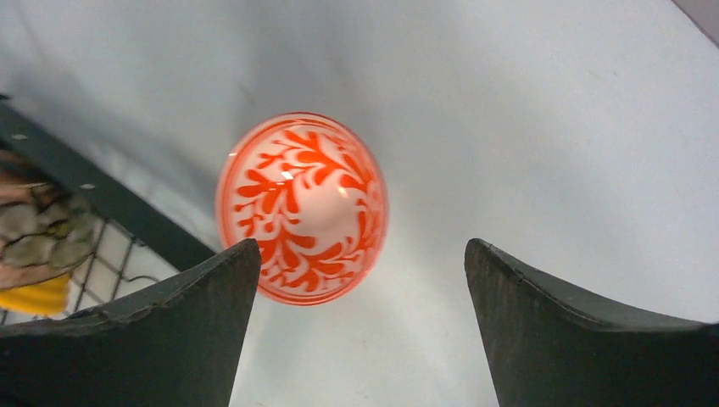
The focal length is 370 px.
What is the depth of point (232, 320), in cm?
12.0
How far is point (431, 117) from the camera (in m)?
0.245
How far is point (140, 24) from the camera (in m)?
0.331
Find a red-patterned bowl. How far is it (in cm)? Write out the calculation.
Position in the image: (300, 201)
Endpoints: (247, 135), (360, 280)
Span in the image = √((360 − 247)² + (280 − 135)²) = 184 px
Actual span ≈ 11.1 cm
Depth = focal length × actual span / span in the image = 370 × 11.1 / 184 = 22.3 cm
